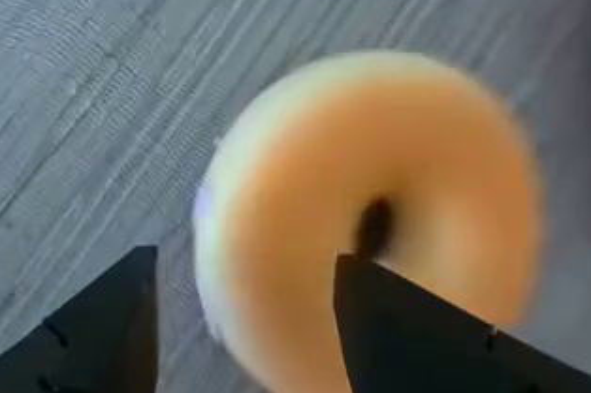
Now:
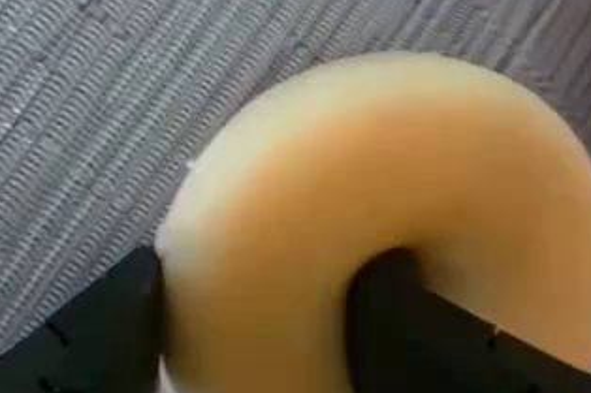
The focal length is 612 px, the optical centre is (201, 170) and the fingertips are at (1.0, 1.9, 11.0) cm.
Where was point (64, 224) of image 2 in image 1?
[130, 176]
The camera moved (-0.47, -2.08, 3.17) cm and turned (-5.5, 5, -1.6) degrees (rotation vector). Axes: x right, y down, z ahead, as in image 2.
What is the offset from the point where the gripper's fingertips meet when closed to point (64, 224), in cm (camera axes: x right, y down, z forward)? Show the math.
Match in image 1: (130, 176)
Lens distortion: small
Without the rotation = (130, 176) rotated by (5.5, -5, 1.6) degrees = (75, 114)
Shift in y = 114 - 224 = -110 px
Pixels from centre = 114 - 170 = -56 px
Depth = (focal length * move down - pixels from centre * move ahead) / shift = (612 * (-2.08) - (-56) * 3.17) / (-110) = (-1272.96 - (-177.52)) / (-110) = -1095.44 / (-110) = 10.0 cm
Right of the camera = (x - centre x) * depth / focal length = (64 - 201) * 10.0 / 612 = -2.2 cm
Down from the camera = (y - centre y) * depth / focal length = (224 - 170) * 10.0 / 612 = 0.9 cm
Offset = (right, down, depth) - fingertips = (-2.2, 0.9, 10.0) - (1.0, 1.9, 11.0) = (-3.2, -1.0, -1.0) cm
Between the fingers? maybe
